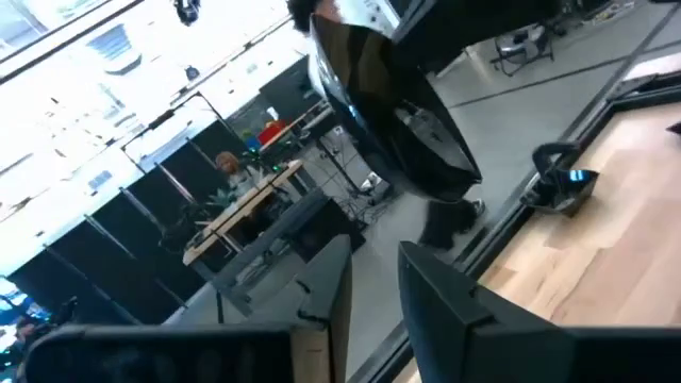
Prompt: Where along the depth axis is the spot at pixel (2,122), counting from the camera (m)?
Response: The camera is 3.46 m from the spot at pixel (2,122).

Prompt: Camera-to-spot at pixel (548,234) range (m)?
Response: Estimated at 0.50 m.

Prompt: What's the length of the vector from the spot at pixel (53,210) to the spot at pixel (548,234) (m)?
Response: I get 4.73 m.

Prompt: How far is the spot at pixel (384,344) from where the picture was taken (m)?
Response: Around 1.81 m.

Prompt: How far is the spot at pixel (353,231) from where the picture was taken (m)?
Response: Roughly 2.89 m.

